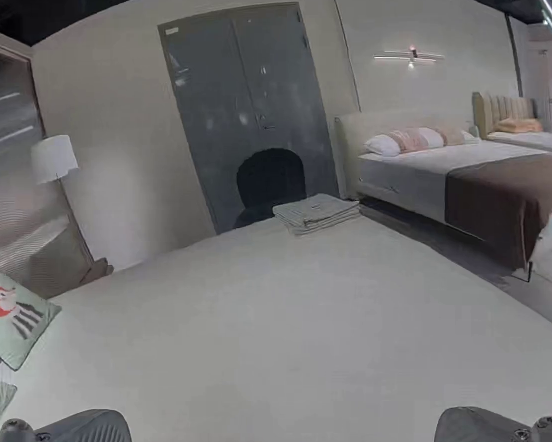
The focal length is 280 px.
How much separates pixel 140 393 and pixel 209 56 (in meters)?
2.879

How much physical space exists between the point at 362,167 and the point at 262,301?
2.410 meters

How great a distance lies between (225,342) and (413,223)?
2.101 meters

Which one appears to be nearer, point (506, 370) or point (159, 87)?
point (506, 370)

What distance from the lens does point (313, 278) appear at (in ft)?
2.548

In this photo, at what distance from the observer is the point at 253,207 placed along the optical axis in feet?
6.604

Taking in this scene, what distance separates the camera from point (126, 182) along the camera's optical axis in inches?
101.58

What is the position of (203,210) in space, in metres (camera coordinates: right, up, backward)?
(-0.744, 0.126, -2.877)

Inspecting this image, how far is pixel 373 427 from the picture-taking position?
12.76 inches

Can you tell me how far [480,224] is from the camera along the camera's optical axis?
56.48 inches

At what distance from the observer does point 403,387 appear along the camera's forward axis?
37.9 centimetres

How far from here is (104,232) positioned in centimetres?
261.3

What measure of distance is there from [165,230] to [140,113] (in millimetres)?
1208

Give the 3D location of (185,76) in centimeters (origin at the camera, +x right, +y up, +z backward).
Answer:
(-87.4, 143.9, -251.3)

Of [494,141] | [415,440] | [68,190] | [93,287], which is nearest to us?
[415,440]

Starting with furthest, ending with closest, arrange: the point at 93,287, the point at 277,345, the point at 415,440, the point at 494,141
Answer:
the point at 494,141 → the point at 93,287 → the point at 277,345 → the point at 415,440

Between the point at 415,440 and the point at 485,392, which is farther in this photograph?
the point at 485,392

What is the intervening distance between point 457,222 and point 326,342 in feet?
5.190

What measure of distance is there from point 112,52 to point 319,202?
8.513 ft

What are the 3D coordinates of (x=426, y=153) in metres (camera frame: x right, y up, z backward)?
(1.406, 0.694, -2.425)

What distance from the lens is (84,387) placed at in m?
0.526

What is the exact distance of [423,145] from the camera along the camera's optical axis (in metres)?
2.623

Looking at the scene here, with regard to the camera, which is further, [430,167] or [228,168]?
[228,168]
